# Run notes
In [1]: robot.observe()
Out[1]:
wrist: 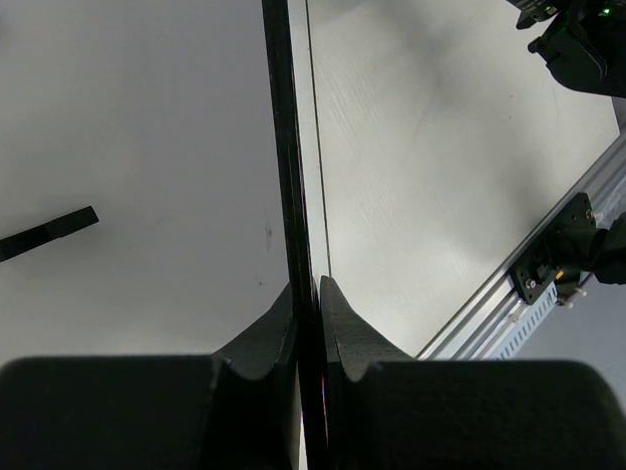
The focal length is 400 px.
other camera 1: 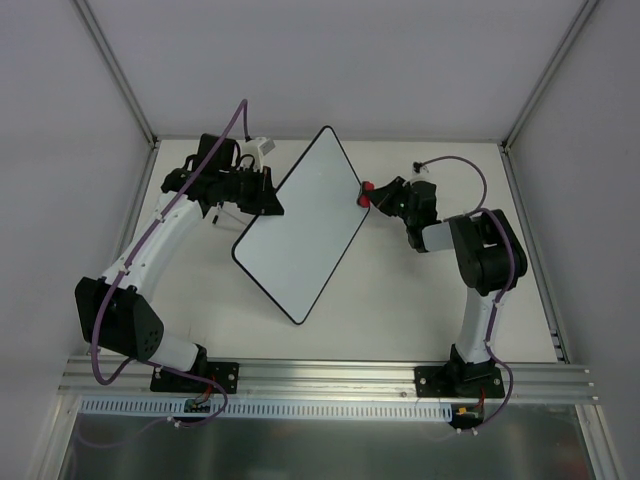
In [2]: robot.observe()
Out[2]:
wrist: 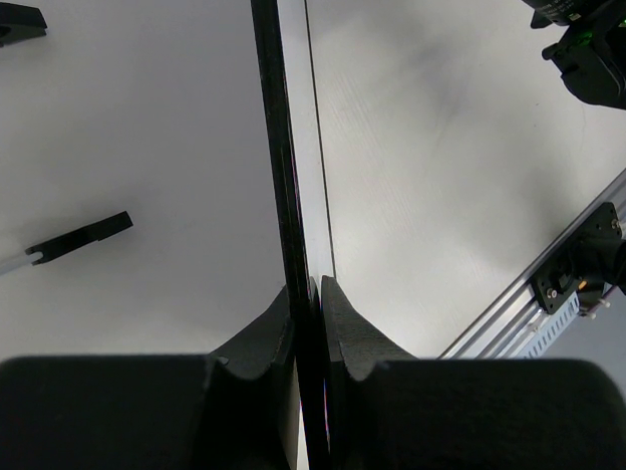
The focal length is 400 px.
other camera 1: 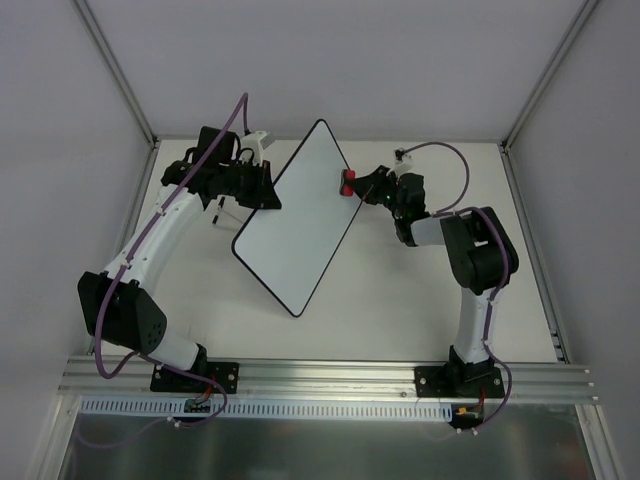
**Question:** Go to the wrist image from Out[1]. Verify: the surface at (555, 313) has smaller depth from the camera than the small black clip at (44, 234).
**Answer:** no

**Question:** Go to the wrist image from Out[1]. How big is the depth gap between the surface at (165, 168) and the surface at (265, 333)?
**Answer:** 22.9 centimeters behind.

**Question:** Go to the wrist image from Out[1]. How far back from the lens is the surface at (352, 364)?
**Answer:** I'd say 7.1 centimeters.

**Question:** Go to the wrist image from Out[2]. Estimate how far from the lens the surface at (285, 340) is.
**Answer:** That's 8.7 centimeters.

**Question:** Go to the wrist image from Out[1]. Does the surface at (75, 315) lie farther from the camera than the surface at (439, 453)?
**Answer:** yes

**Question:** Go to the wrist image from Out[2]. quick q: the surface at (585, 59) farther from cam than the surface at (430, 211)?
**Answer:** no

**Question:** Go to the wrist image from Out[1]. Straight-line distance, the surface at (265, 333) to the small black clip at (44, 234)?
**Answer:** roughly 25.5 centimeters

